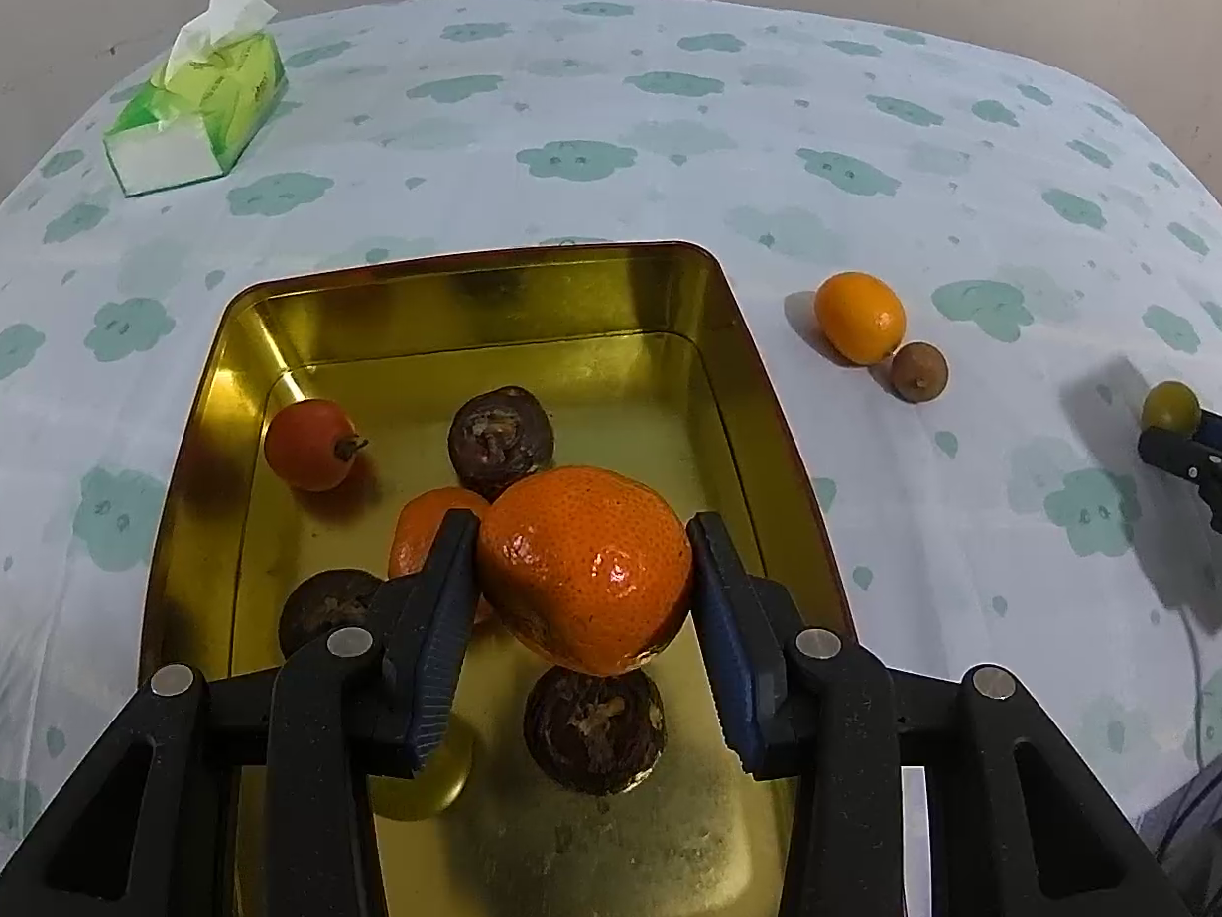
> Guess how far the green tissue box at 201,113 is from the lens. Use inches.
12 in.
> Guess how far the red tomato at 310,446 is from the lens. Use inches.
7 in.
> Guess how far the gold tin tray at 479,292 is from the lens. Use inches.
8 in.
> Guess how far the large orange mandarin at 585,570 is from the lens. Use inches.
4 in.
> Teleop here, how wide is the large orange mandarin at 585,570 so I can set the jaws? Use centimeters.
4 cm.
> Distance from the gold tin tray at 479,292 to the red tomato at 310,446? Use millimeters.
79 mm.
